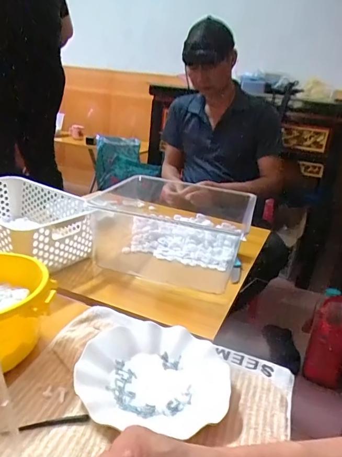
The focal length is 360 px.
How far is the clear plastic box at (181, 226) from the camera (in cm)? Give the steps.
Opposite edges: (86, 201), (249, 230)
Actual size ≈ 36.9 cm
Size in the image = √((249 − 86)² + (230 − 201)²) = 166 px
Depth = focal length × actual size ÷ size in the image = 360 × 36.9 ÷ 166 = 80.0 cm
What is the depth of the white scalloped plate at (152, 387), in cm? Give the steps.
Opposite edges: (73, 380), (230, 380)
Actual size ≈ 19.9 cm
Size in the image = 230 − 73 = 157 px
Depth = focal length × actual size ÷ size in the image = 360 × 19.9 ÷ 157 = 45.6 cm
